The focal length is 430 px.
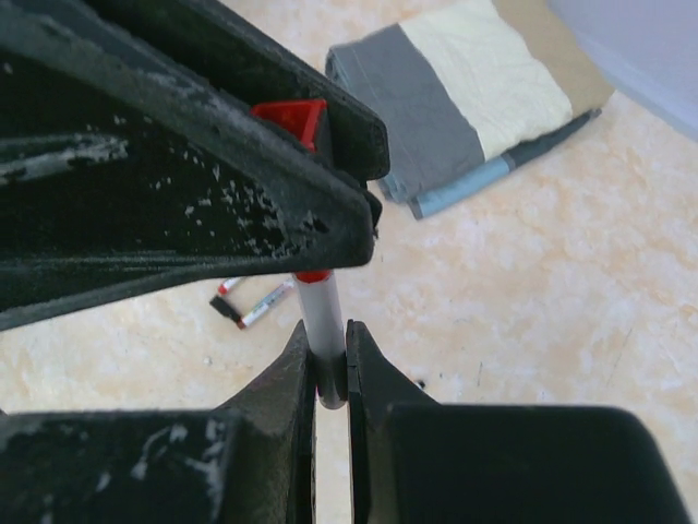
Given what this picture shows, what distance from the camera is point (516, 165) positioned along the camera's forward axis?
46.1cm

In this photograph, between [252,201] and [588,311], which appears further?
[588,311]

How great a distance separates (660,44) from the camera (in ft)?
1.512

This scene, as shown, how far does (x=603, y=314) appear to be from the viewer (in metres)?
0.441

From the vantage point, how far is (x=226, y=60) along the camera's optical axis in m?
0.066

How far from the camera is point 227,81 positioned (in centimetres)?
6.8

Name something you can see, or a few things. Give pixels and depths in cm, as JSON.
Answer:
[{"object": "pen", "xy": [319, 308], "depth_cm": 10.1}]

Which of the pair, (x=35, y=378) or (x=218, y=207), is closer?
(x=218, y=207)

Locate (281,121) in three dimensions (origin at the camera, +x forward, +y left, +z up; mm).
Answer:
(68, 11, 23)

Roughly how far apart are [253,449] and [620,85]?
0.617 meters

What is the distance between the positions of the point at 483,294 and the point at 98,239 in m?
0.422

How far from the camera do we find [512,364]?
1.409 ft

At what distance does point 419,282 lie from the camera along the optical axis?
447 mm

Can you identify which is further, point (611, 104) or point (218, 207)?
point (611, 104)

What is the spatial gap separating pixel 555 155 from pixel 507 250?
12.9 centimetres

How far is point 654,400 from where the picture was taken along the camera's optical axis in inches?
16.66

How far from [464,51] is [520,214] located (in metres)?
0.194

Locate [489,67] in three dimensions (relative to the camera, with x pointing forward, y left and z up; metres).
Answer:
(0.469, -0.155, 0.219)
